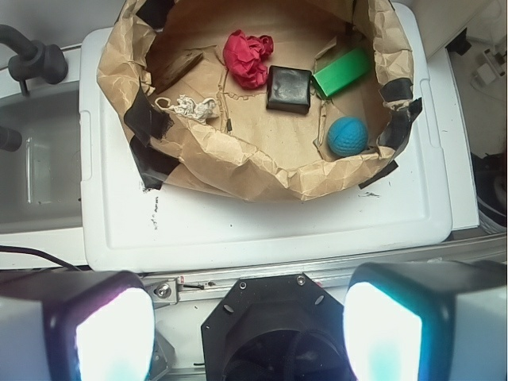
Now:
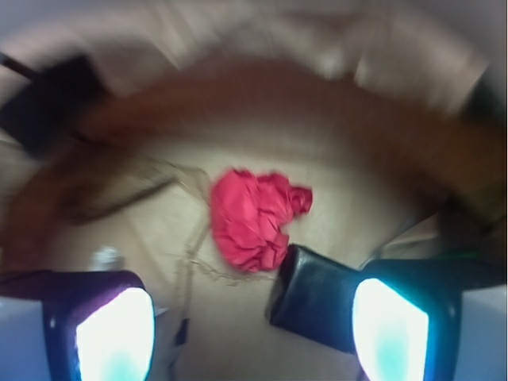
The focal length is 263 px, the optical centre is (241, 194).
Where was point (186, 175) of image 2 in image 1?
[207, 53]
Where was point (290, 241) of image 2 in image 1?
[268, 67]
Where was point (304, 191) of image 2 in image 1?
[267, 37]
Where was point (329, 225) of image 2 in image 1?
[287, 58]
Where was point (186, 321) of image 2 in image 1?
[229, 119]
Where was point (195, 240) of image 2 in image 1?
[222, 81]
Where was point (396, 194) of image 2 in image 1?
[319, 35]
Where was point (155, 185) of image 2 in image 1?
[193, 58]
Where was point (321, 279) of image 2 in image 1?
[287, 77]
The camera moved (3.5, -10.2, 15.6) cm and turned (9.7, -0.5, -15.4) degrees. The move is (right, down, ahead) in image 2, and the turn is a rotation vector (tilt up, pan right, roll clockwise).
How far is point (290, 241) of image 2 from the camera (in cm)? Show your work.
In image 1: (268, 67)
Lens distortion: small
With the camera's turn undone = (268, 67) rotated by (-9.7, 0.5, 15.4) degrees = (294, 129)
Parallax in y = 129 - 241 = -112 px
Pixels from centre = 129 - 194 = -65 px
Depth = (focal length × move down - pixels from centre × move ahead) / parallax = (263 × (-10.2) - (-65) × 15.6) / (-112) = (-2682.6 - (-1014)) / (-112) = -1668.6 / (-112) = 14.9 cm
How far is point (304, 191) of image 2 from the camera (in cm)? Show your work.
In image 1: (267, 37)
Lens distortion: small
With the camera's turn undone = (267, 37) rotated by (-9.7, 0.5, 15.4) degrees = (299, 103)
Parallax in y = 103 - 191 = -88 px
Pixels from centre = 103 - 194 = -91 px
Depth = (focal length × move down - pixels from centre × move ahead) / parallax = (263 × (-10.2) - (-91) × 15.6) / (-88) = (-2682.6 - (-1419.6)) / (-88) = -1263 / (-88) = 14.4 cm
